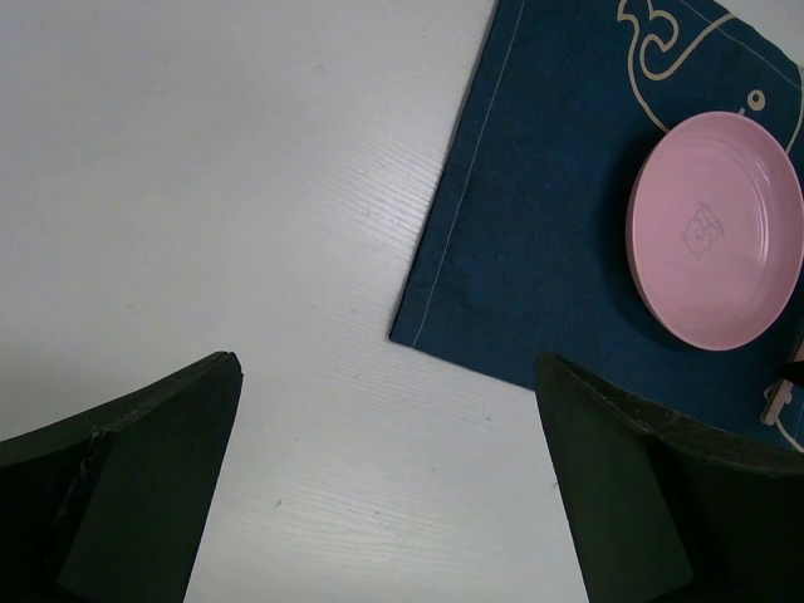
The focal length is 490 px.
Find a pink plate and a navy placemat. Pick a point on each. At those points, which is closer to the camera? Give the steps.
Pink plate: pixel (716, 207), depth ≈ 43.3 cm
Navy placemat: pixel (520, 275), depth ≈ 37.9 cm
Comparison: 37.9 < 43.3
Answer: navy placemat
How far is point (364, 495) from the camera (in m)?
0.35
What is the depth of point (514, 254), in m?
0.38
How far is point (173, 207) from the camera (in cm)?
30.0
